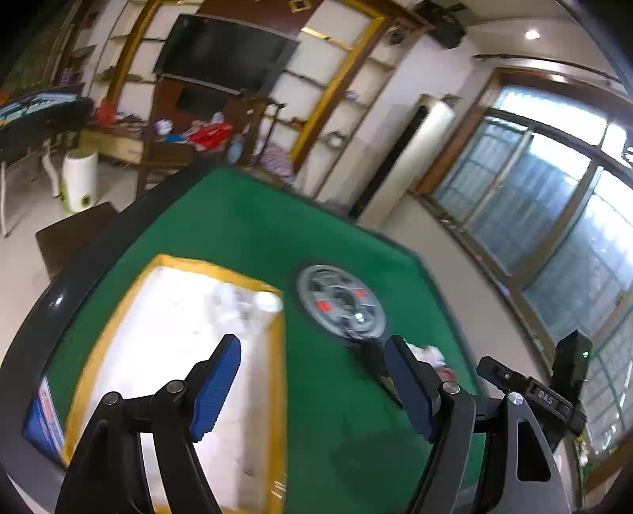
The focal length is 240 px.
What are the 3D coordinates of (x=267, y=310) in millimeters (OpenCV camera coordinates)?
(-57, 47, 304)

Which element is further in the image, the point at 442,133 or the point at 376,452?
the point at 442,133

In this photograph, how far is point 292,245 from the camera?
53.9 centimetres

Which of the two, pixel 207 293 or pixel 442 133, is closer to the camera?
pixel 207 293

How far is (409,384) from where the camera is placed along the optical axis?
85 millimetres

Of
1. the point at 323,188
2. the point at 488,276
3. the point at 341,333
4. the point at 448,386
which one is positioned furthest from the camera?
the point at 323,188

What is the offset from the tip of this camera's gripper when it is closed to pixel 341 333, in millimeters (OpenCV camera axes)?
(50, 67, 277)

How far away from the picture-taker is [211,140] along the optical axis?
172.2 cm

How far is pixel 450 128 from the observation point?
1749 mm

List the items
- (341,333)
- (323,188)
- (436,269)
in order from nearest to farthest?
(341,333) < (436,269) < (323,188)

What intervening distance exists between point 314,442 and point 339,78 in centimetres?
245.4

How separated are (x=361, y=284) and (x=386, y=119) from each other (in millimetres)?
2252

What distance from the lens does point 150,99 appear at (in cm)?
158.5

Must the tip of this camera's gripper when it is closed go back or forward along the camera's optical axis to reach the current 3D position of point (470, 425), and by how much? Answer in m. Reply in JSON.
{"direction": "back", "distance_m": 0.076}

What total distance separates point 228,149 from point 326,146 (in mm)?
949

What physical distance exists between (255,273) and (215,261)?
2.87 inches

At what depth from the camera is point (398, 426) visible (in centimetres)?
30.7

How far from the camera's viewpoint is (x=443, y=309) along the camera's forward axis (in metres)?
0.71

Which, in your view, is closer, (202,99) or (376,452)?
(376,452)

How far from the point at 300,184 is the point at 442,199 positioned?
142.6 cm

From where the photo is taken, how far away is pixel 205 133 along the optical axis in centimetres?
166.3

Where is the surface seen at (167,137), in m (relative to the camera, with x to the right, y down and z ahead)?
(-1.320, -1.244, 1.674)

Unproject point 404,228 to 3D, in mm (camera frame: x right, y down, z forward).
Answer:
(844, -412, 2104)

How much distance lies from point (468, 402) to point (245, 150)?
171.8 centimetres

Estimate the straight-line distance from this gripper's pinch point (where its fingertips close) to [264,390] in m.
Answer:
0.17

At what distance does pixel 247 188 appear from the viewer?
0.64 meters

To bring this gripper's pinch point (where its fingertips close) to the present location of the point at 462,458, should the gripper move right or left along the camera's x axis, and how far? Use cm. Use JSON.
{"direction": "right", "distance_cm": 4.2}
